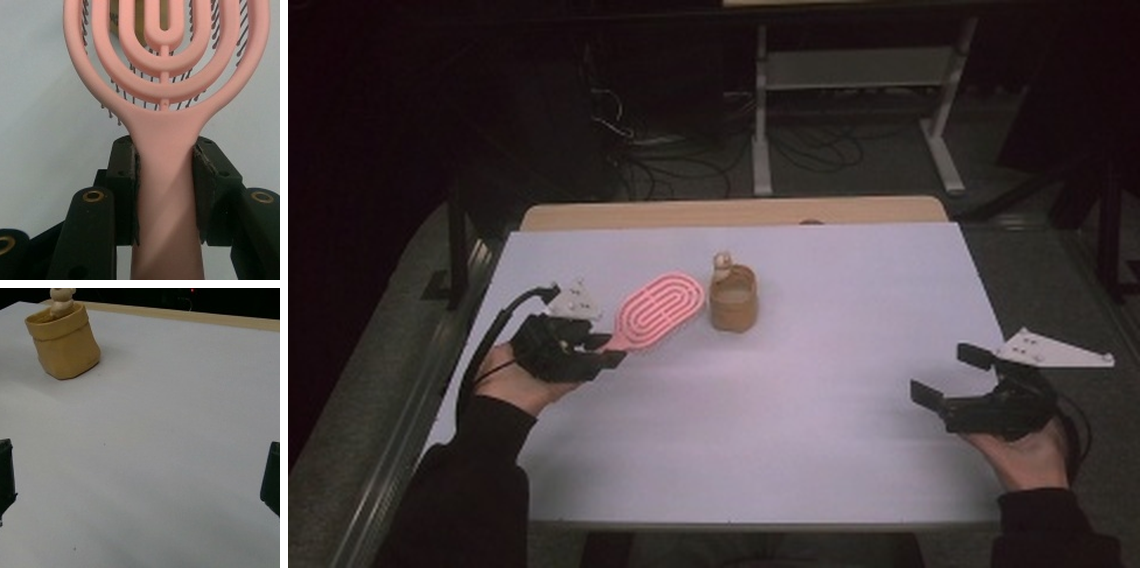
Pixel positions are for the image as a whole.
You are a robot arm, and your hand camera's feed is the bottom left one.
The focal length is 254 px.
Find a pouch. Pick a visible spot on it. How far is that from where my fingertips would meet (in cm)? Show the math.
Where the fingertips would meet: at (131, 447), depth ≈ 11.2 cm
Pouch: at (63, 339), depth ≈ 30.3 cm
Ahead = object depth - fingertip depth = 30.3 - 11.2 = 19.1 cm
Right of the fingertips ≈ -6.6 cm
Down from the fingertips ≈ -11.5 cm
Straight-line distance = √(ahead² + right² + down²) = √(19.1² + (-6.6)² + (-11.5)²) = 23.3 cm
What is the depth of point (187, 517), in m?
0.175
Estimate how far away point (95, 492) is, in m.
0.203
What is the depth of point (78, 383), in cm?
32.9
